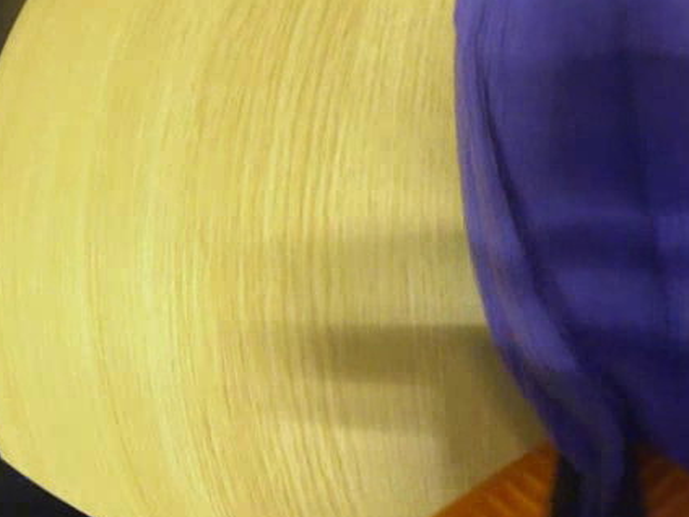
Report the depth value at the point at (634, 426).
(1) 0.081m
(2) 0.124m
(2) 0.124m
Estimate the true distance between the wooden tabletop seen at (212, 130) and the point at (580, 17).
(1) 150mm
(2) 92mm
(1) 150mm
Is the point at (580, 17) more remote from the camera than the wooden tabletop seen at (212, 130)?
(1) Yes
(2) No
(2) No
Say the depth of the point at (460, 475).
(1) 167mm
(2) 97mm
(1) 167mm
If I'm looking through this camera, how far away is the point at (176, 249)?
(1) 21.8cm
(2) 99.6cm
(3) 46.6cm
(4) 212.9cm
(1) 21.8cm
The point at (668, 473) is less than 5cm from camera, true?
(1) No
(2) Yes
(1) No
